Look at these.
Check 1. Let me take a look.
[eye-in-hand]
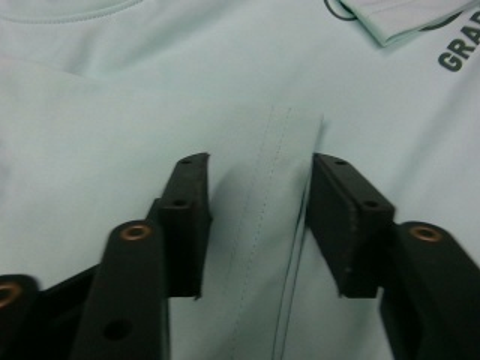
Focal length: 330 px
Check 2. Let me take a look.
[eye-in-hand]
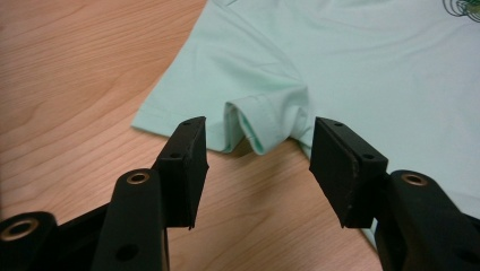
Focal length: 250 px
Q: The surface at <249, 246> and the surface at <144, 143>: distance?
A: 87 mm or so.
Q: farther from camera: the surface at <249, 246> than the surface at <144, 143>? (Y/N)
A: N
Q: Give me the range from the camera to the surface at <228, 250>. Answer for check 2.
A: Roughly 123 mm.
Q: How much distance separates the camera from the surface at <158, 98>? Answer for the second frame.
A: It's about 168 mm away.
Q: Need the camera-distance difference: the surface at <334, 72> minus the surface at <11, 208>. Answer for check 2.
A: I'd say 54 mm.
